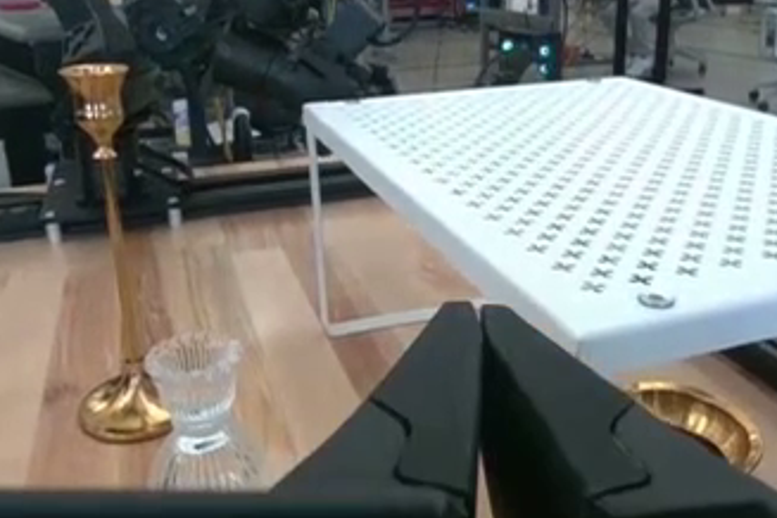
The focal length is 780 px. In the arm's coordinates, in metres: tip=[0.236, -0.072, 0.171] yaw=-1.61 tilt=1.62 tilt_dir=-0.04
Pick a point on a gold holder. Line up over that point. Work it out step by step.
Gold holder: pixel (122, 417)
Going straight down, the gripper lands: below the image
Error right in the image ≈ -0.165 m
Error up in the image ≈ 0.261 m
Image right, in the arm's axes = (cos(yaw), sin(yaw)) = (cos(-1.61), sin(-1.61)) = (-0.039, -0.999)
Image up, in the arm's axes = (-sin(yaw), cos(yaw)) = (0.999, -0.039)
Move = error right × image right + error up × image up = -0.165 × (-0.039, -0.999) + 0.261 × (0.999, -0.039) = (0.267, 0.155) m
Goal = tip + move = (0.236, -0.072) + (0.267, 0.155) = (0.503, 0.083) m
Distance to move = √(0.267² + 0.155²) = 0.309 m
Already lined up (within 0.02 m)? 0.309 ≥ 0.02, so no
